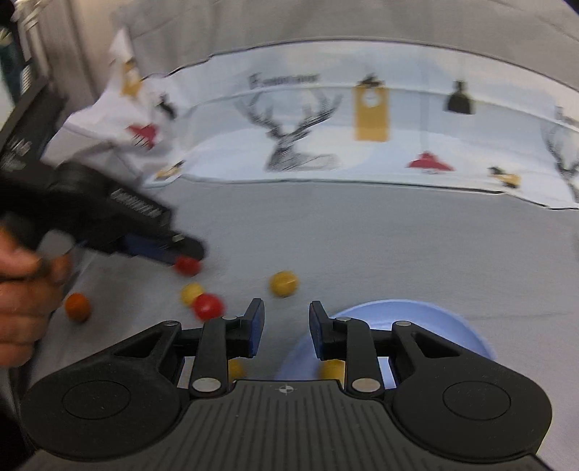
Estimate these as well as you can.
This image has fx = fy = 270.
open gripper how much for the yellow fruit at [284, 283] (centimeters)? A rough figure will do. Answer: approximately 3cm
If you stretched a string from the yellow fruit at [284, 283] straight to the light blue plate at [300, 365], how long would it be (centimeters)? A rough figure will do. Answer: approximately 9cm
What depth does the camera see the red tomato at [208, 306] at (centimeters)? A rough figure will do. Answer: approximately 26cm
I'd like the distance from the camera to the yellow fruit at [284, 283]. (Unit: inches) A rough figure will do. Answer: approximately 11in
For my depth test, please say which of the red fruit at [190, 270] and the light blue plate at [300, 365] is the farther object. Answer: the red fruit
